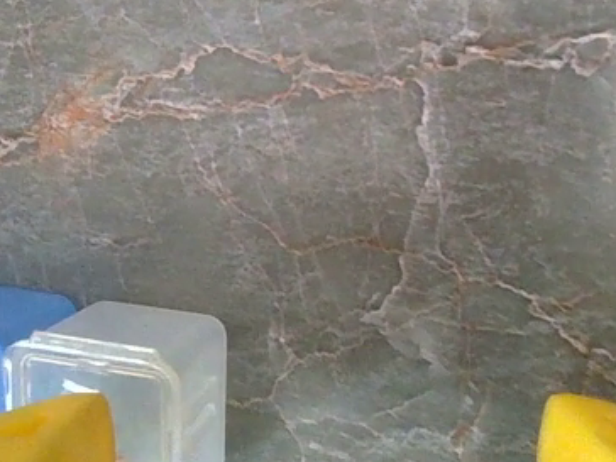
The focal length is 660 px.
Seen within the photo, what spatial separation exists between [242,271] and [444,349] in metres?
0.035

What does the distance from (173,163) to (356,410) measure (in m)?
0.051

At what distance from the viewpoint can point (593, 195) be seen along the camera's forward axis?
0.095 meters

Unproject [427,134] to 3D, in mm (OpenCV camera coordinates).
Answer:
(18, -15, 99)

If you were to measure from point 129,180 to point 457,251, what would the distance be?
0.057 m

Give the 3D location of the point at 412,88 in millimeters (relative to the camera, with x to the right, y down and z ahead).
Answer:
(16, -22, 98)

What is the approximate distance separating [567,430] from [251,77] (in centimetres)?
6.8

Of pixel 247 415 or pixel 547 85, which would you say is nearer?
pixel 547 85

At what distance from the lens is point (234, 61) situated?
10.5 cm

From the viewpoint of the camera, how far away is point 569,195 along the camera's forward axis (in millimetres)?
96

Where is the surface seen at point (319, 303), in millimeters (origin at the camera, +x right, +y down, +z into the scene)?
(2, 12, 110)

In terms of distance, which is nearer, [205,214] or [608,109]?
[608,109]

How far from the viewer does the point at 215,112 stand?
108 millimetres

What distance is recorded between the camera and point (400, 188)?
102mm

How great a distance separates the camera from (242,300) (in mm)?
114

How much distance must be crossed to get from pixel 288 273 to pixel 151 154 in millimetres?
31

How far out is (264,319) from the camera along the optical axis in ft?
0.372

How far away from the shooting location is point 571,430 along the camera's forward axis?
85mm

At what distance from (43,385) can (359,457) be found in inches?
2.05

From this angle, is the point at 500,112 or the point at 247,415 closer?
the point at 500,112

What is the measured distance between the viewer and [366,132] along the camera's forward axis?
0.334 ft
